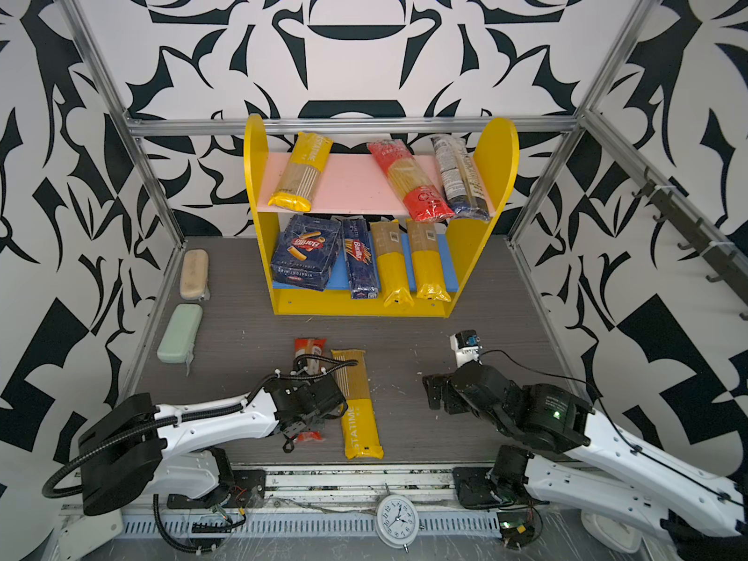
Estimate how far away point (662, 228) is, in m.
0.727
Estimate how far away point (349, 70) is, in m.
0.863
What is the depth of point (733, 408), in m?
0.589
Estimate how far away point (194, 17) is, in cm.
77.0
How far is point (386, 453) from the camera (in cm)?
79.3
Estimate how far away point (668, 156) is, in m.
0.711
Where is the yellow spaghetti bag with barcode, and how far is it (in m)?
(422, 234), 1.004 m
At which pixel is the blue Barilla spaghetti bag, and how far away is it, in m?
(362, 262), 0.927 m
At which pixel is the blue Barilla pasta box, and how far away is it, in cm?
(304, 251), 91.7 cm
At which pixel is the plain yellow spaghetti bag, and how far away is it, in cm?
(388, 240), 99.1 cm
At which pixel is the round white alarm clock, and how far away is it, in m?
(397, 524), 0.682 m
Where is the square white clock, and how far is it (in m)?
(611, 533), 0.670 m
